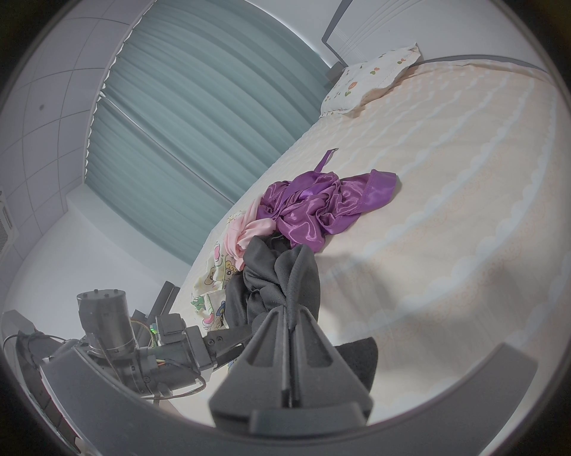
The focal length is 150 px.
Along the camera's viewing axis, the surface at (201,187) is 164.4 cm out.
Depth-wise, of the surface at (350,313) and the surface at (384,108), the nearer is the surface at (350,313).
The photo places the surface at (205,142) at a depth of 134.8 cm.
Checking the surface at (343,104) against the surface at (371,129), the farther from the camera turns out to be the surface at (343,104).
